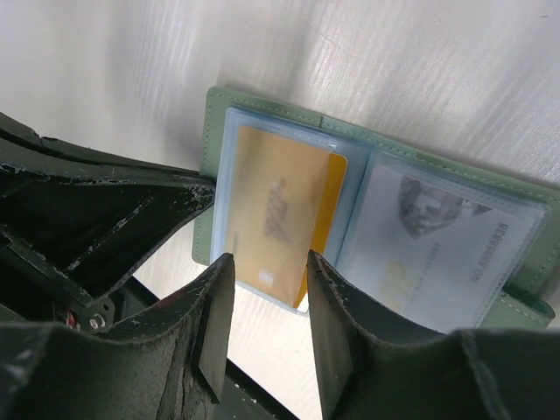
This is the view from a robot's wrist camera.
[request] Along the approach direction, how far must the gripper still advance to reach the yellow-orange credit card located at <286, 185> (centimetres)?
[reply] 3.4 centimetres
